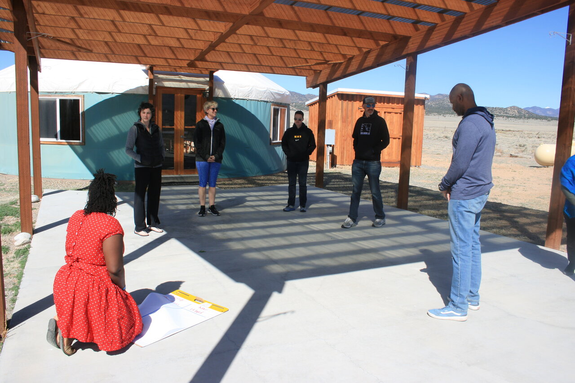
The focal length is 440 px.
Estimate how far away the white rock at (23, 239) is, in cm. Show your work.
Edges: (13, 238), (31, 238)
Physical size ≈ 19.6 cm
Size in the image = 31 - 13 = 18 px
Distance = focal length * physical size / size in the image = 440 * 19.6 / 18 = 479.1 cm
